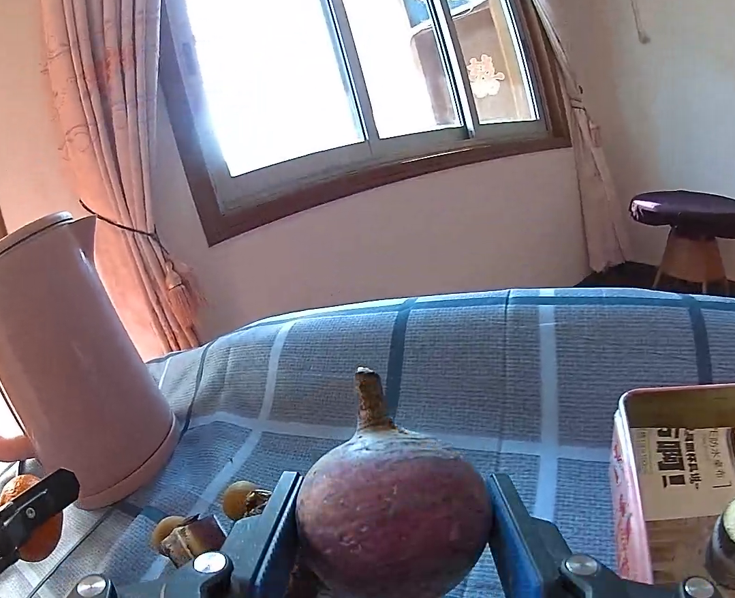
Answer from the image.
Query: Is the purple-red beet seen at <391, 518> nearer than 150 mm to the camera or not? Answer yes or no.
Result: yes
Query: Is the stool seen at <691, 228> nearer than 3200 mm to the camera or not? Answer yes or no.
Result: yes
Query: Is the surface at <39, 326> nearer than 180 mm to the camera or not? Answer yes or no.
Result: no
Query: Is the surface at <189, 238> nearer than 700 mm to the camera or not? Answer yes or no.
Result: no
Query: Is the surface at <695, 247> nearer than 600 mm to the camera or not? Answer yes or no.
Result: no
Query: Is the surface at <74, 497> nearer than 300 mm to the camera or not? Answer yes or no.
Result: yes
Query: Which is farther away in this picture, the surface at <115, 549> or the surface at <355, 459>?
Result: the surface at <115, 549>
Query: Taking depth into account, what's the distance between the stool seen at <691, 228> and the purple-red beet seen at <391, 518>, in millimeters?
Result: about 1914 mm
